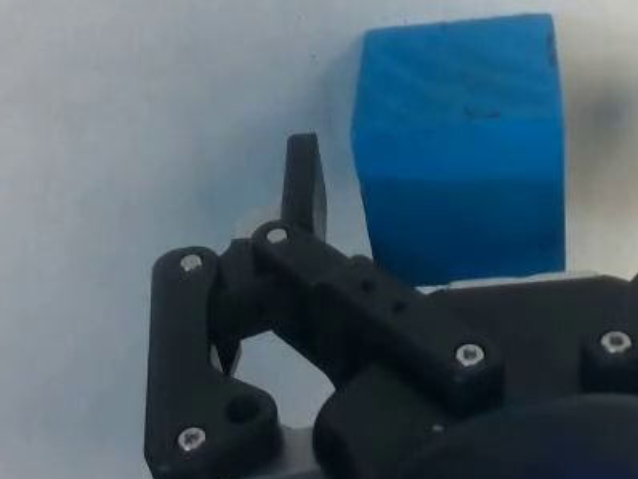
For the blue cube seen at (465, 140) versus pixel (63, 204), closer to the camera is the blue cube seen at (465, 140).
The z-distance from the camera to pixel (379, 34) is 25.8 centimeters.
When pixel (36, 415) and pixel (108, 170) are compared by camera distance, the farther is pixel (36, 415).
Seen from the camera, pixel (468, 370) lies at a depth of 13.2 centimeters.
